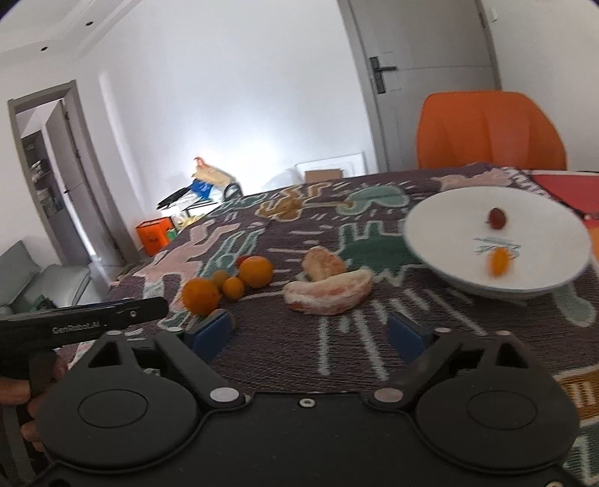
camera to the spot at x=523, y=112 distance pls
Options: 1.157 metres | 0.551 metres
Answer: 0.551 metres
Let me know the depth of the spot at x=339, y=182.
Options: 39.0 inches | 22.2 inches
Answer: 22.2 inches
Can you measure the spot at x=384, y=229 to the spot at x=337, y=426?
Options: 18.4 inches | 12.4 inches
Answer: 12.4 inches
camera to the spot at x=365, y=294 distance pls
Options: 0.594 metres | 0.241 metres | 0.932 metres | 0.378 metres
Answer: 0.241 metres
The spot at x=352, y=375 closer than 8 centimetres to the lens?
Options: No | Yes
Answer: No
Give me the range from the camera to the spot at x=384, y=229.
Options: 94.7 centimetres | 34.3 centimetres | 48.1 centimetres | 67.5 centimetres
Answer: 34.3 centimetres
